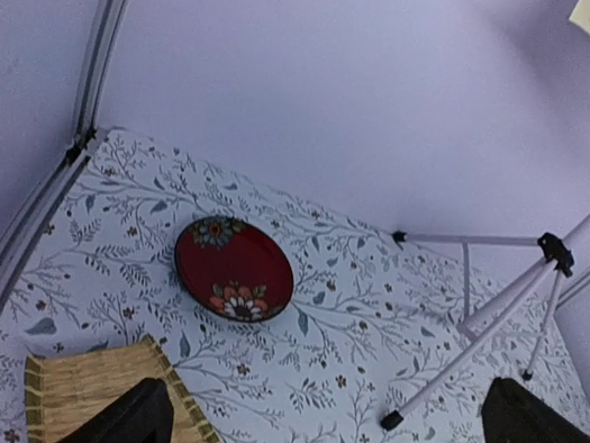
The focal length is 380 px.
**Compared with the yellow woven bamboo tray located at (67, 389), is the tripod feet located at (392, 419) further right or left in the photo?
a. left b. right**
b.

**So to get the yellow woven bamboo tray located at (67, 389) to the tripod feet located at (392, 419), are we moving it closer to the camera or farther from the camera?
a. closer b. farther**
b.

